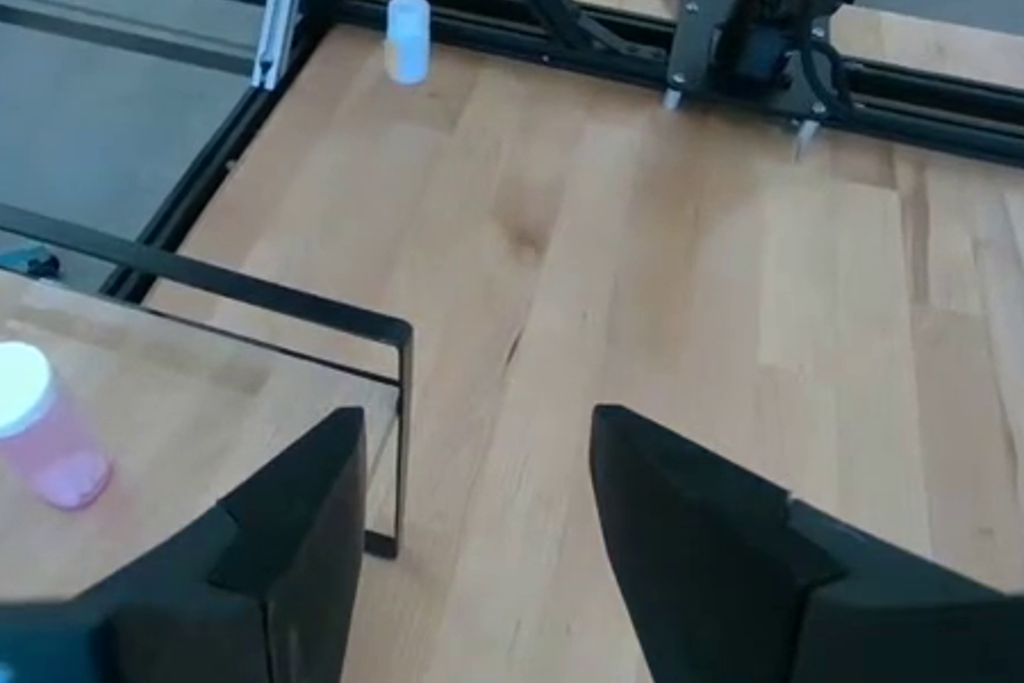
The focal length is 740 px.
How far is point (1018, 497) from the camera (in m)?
0.40
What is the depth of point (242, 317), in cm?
46.1
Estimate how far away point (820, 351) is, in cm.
45.9
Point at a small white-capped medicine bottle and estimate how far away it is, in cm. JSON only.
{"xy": [7, 401], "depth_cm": 19.4}
